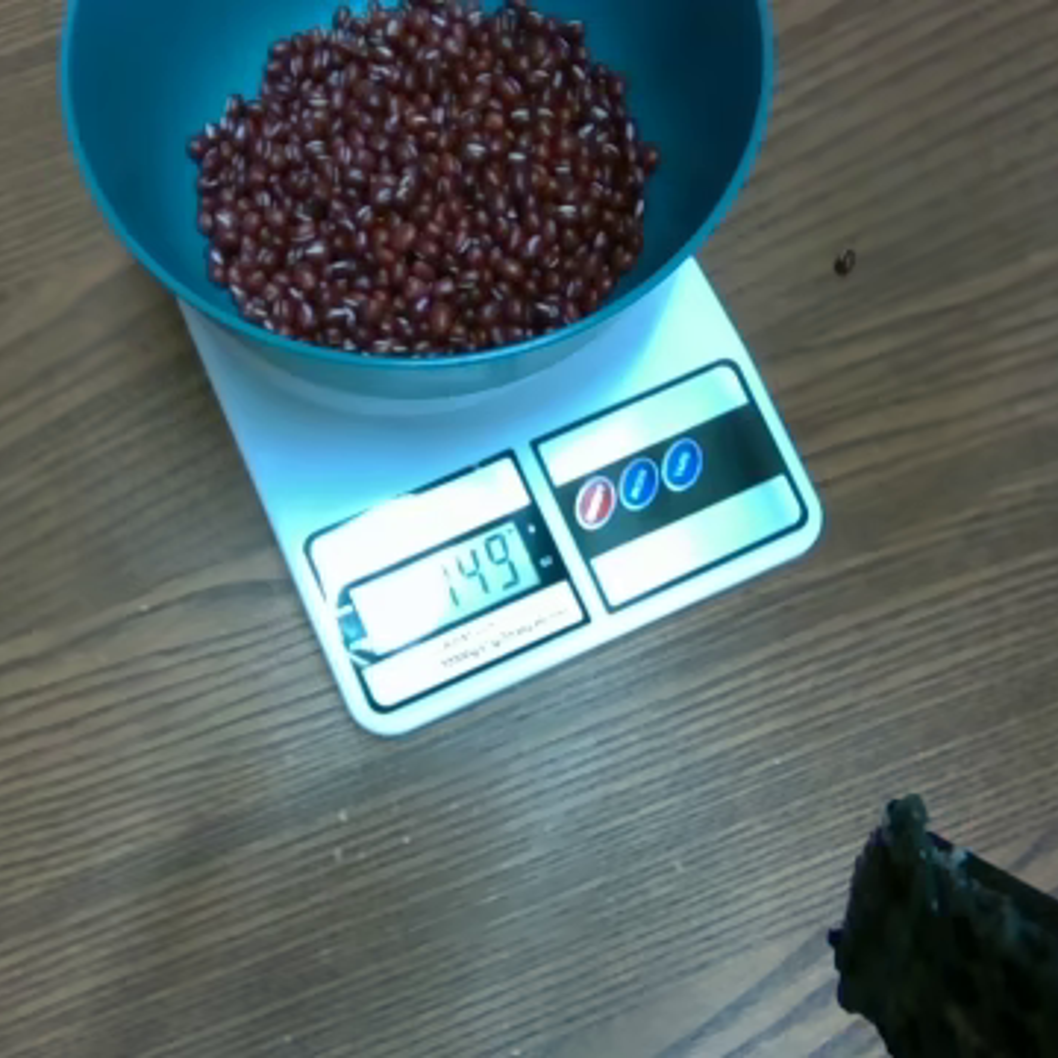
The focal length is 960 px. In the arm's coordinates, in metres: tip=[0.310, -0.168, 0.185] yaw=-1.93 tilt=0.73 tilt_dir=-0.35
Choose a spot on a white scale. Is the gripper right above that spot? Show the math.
White scale: pixel (662, 559)
Spot straight below the gripper: (416, 823)
Gap right in the image ~ 0.073 m
Gap up in the image ~ 0.074 m
Image right, in the arm's axes = (cos(yaw), sin(yaw)) = (cos(-1.93), sin(-1.93)) = (-0.352, -0.936)
Image up, in the arm's axes = (-sin(yaw), cos(yaw)) = (0.936, -0.352)
Move = gap right * image right + gap up * image up = 0.073 * (-0.352, -0.936) + 0.074 * (0.936, -0.352) = (0.044, -0.094) m
Target = tip + move = (0.310, -0.168) + (0.044, -0.094) = (0.354, -0.262) m
Length of the move = sqrt(0.044**2 + (-0.094)**2) = 0.104 m
Lined up (within 0.02 m)? 0.104 >= 0.02, so no
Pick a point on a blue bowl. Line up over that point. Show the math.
Blue bowl: pixel (130, 124)
Spot straight below the gripper: (416, 823)
Gap right in the image ~ -0.074 m
Gap up in the image ~ 0.175 m
Image right, in the arm's axes = (cos(yaw), sin(yaw)) = (cos(-1.93), sin(-1.93)) = (-0.352, -0.936)
Image up, in the arm's axes = (-sin(yaw), cos(yaw)) = (0.936, -0.352)
Move = gap right * image right + gap up * image up = -0.074 * (-0.352, -0.936) + 0.175 * (0.936, -0.352) = (0.190, 0.008) m
Target = tip + move = (0.310, -0.168) + (0.190, 0.008) = (0.500, -0.160) m
Length of the move = sqrt(0.190**2 + 0.008**2) = 0.190 m
Lined up before moving (within 0.02 m)? 0.190 >= 0.02, so no
